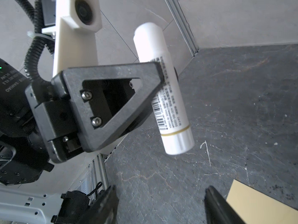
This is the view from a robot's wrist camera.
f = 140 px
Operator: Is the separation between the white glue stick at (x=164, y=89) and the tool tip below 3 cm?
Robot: no
